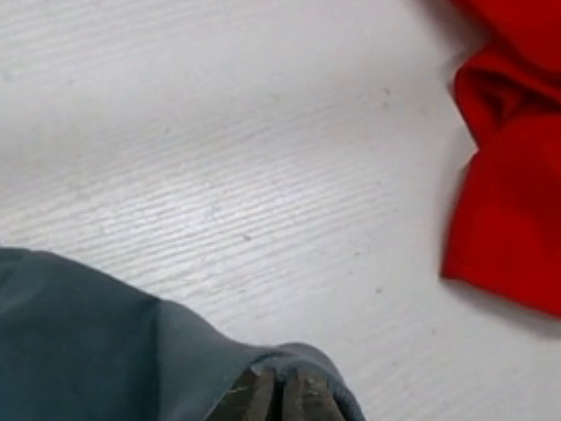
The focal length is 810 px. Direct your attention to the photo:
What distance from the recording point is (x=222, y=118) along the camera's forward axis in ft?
1.069

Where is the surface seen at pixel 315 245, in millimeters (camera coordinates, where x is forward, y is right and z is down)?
(319, 14, 14)

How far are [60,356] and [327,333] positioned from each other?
0.368ft

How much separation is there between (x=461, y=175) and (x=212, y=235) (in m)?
0.115

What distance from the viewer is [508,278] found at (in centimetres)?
32.6

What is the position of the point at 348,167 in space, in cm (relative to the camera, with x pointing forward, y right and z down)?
(33.5, 2.8, -1.7)

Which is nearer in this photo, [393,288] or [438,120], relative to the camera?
[393,288]

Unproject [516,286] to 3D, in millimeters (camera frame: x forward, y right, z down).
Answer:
(326, 97, 31)

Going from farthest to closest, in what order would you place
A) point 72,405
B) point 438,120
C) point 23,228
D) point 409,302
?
point 438,120, point 409,302, point 23,228, point 72,405

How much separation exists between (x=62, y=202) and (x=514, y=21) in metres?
0.208

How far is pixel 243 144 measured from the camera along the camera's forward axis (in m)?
0.324

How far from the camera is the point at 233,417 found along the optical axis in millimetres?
113

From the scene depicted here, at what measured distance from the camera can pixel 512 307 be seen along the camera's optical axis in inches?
13.19

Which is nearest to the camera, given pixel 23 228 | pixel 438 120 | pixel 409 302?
pixel 23 228

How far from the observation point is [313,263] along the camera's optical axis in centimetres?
31.5

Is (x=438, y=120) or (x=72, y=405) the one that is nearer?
(x=72, y=405)

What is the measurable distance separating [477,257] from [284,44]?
0.394ft

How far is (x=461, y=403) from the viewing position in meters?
0.313

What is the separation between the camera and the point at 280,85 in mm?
339

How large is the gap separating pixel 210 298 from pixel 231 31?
0.114m

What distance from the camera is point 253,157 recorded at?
324 mm

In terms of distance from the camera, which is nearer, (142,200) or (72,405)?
(72,405)

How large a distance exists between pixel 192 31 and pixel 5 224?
0.360 feet
